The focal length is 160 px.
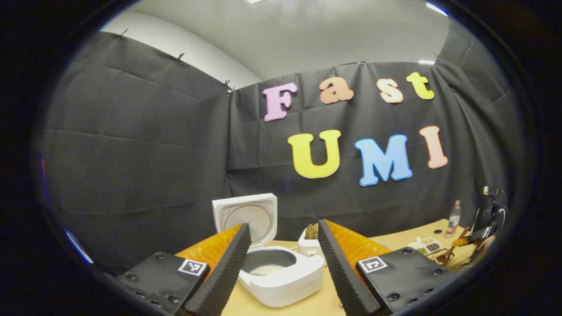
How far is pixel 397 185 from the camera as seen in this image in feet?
2.685

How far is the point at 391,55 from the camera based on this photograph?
67.91 inches

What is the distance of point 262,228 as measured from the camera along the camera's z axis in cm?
61.7

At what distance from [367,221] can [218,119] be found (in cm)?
146.9

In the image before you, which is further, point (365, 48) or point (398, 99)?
point (365, 48)

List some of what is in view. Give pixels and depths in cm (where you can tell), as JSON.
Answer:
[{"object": "toaster", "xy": [310, 242], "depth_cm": 60.6}, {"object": "open rice cooker", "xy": [279, 274]}]

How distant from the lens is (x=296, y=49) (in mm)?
2205

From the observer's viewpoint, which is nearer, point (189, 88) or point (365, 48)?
point (189, 88)

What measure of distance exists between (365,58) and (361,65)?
176.2 centimetres

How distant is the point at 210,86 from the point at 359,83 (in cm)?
128.8

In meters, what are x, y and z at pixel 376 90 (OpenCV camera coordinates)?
(0.708, -0.557, 0.944)

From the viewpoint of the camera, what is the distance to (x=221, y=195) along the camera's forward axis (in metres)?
1.170

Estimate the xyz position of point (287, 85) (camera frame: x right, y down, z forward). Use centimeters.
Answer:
(5.3, -71.0, 125.6)

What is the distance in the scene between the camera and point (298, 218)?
39.99 inches

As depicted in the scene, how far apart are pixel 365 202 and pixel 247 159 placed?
922 millimetres

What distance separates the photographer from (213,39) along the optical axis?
186.8 cm

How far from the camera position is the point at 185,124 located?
3.175ft
